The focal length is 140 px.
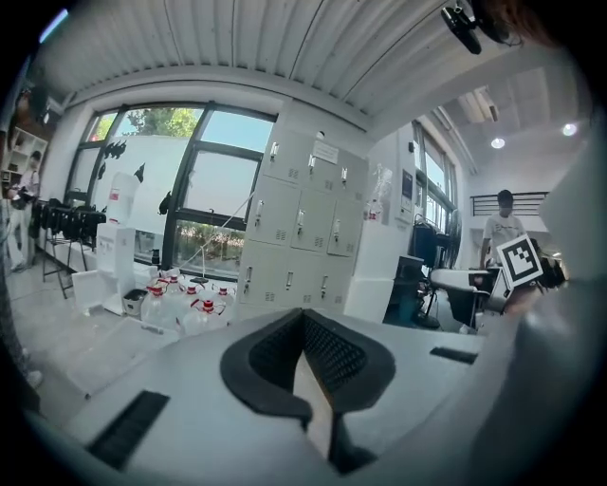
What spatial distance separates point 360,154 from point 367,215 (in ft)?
3.461

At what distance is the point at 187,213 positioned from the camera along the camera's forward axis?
1347 mm

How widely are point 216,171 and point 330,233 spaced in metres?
1.483

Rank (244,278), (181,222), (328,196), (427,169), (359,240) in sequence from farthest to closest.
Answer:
(427,169), (181,222), (359,240), (328,196), (244,278)

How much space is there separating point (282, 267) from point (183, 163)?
1634 mm

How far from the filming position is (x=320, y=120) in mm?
1488

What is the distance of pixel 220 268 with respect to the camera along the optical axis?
1.553 meters

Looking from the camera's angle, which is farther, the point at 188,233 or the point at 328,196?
the point at 188,233

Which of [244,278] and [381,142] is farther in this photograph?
[381,142]

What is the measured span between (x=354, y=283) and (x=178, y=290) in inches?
56.69

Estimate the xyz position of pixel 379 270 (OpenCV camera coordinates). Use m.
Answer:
(0.718, 0.280, 1.225)

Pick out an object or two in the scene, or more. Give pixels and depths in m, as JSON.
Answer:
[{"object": "lockers", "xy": [298, 223], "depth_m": 1.009}]

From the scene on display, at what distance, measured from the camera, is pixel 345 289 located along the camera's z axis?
3.869ft

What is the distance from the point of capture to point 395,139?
1.900m

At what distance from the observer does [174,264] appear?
1.370 metres

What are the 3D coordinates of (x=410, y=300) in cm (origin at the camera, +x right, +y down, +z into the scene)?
(125.5, 70.6, 137.1)

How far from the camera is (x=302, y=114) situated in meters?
1.418

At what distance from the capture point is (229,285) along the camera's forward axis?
4.754 ft
